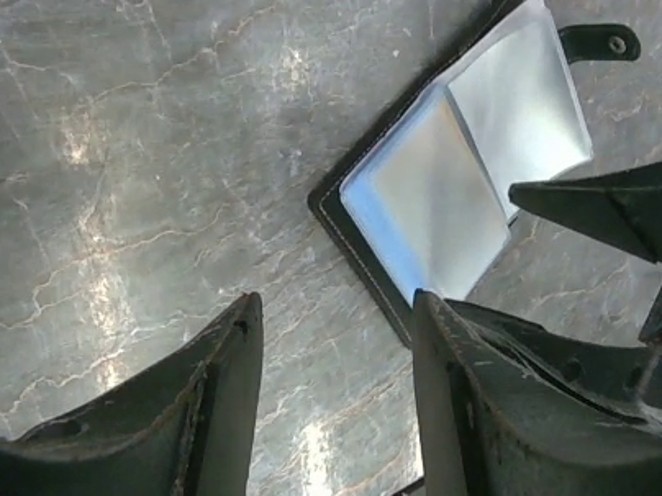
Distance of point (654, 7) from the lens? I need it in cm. About 39.6 centimetres
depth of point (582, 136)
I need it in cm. About 33.5 centimetres
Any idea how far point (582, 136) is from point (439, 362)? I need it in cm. About 27.1 centimetres
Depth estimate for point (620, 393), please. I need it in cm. About 19.6 centimetres
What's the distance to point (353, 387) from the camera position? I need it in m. About 0.296 metres
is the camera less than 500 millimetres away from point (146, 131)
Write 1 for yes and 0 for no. 1
